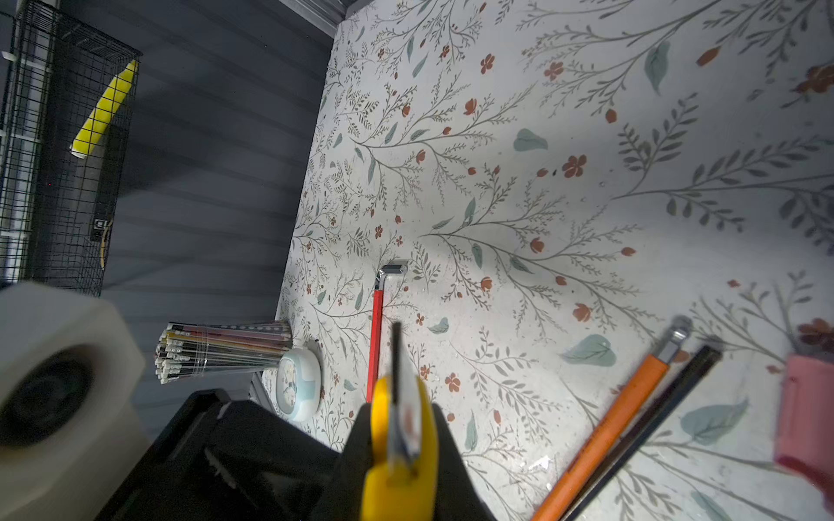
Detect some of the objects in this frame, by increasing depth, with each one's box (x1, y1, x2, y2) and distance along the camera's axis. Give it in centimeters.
- black pen: [561, 345, 722, 521], 15.3 cm
- orange pen: [532, 316, 692, 521], 16.8 cm
- yellow tube: [71, 60, 137, 159], 33.0 cm
- pencil bundle: [155, 320, 292, 384], 44.3 cm

